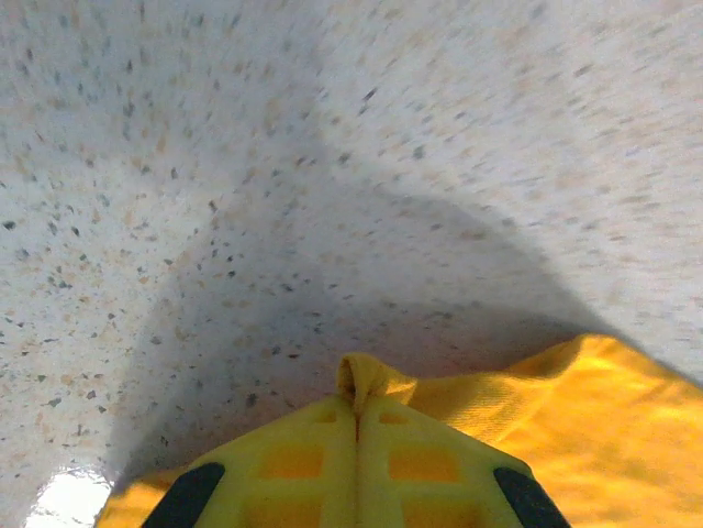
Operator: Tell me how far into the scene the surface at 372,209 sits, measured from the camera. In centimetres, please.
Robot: approximately 15.1 centimetres
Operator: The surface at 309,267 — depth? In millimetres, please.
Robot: approximately 149 millimetres
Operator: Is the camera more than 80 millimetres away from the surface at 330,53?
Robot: yep
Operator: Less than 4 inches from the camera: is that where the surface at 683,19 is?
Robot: nope
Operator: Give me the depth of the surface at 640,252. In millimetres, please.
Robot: approximately 180 millimetres
